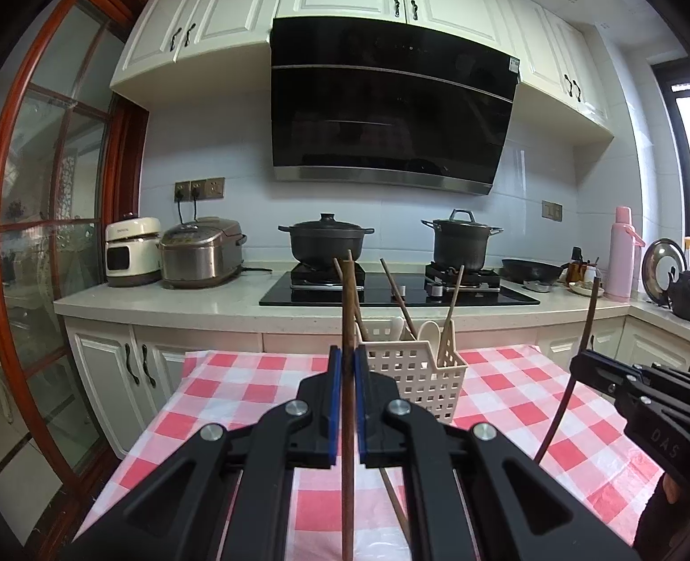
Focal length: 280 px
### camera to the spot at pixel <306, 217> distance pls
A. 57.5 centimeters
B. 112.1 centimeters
B

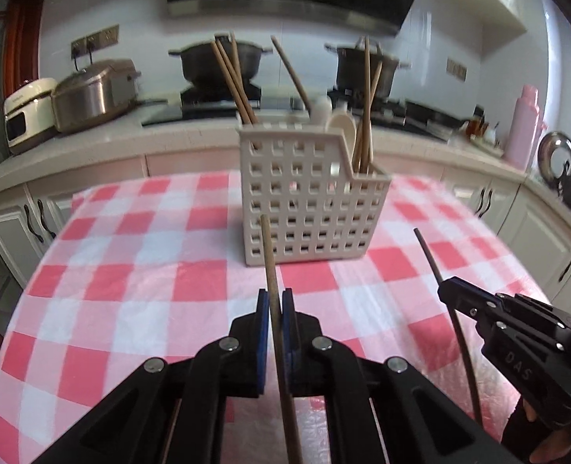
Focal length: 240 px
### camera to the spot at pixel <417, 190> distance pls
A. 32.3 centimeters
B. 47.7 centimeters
B

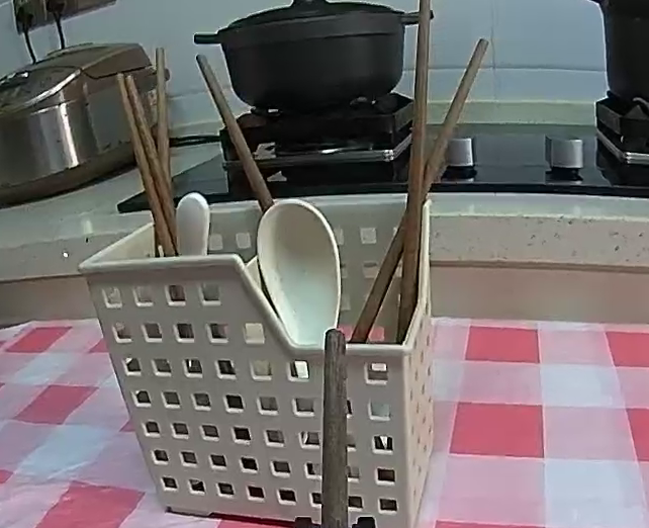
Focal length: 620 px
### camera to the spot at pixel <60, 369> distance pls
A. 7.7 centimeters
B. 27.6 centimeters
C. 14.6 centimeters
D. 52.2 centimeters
D

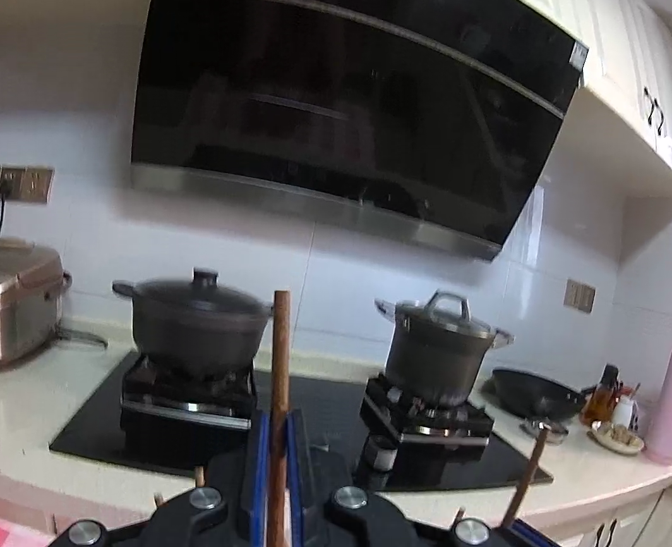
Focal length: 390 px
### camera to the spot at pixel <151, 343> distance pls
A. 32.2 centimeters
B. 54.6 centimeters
B

